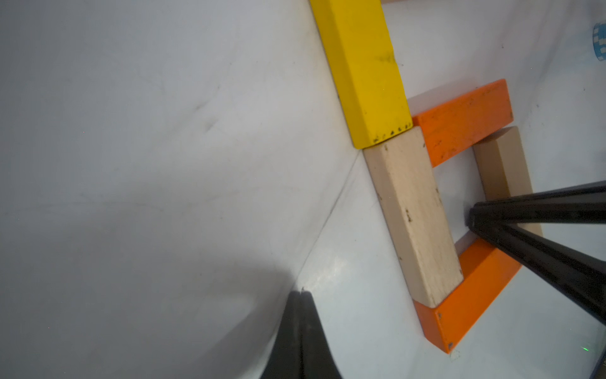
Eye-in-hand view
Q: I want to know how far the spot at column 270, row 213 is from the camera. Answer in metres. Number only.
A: 0.094
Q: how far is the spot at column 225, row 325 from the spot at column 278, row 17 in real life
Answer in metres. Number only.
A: 0.125
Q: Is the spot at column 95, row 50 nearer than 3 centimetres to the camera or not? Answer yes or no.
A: No
